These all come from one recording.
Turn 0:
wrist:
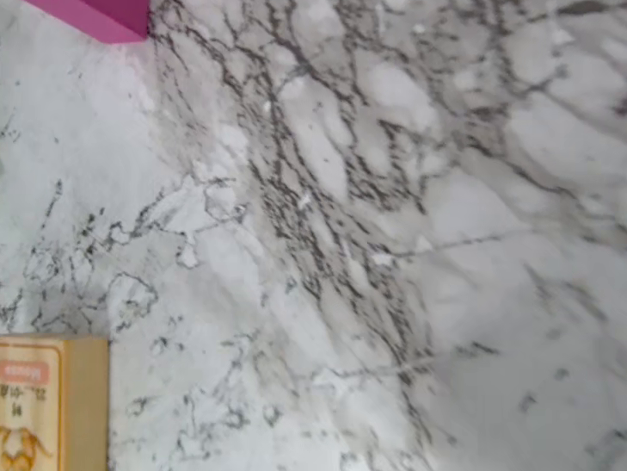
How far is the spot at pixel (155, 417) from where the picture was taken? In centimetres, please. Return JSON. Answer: {"estimate_cm": 15.9}
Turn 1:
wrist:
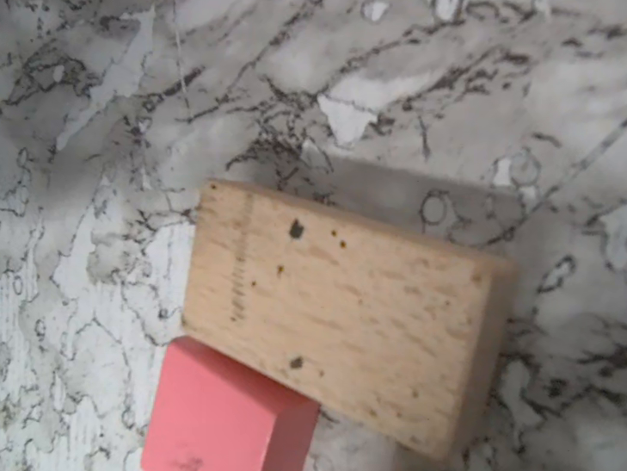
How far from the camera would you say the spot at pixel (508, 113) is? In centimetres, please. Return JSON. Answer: {"estimate_cm": 9.2}
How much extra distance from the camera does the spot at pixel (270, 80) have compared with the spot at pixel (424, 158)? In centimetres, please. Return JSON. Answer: {"estimate_cm": 2.2}
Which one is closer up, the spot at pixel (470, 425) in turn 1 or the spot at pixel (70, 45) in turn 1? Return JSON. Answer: {"estimate": "spot at pixel (470, 425) in turn 1"}
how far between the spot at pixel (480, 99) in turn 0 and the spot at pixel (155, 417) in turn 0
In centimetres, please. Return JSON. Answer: {"estimate_cm": 11.4}
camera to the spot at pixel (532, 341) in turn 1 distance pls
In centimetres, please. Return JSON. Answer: {"estimate_cm": 8.8}
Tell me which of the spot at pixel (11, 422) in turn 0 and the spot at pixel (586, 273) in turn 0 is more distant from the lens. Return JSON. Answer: {"estimate": "spot at pixel (11, 422) in turn 0"}
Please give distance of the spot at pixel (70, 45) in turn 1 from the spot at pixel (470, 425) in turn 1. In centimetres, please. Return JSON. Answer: {"estimate_cm": 13.8}
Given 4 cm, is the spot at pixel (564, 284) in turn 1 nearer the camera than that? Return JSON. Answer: {"estimate": false}
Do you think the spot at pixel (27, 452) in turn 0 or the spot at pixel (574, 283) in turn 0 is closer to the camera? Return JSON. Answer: {"estimate": "spot at pixel (574, 283) in turn 0"}
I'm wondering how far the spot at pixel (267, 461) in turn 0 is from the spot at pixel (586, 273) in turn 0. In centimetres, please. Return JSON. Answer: {"estimate_cm": 8.8}
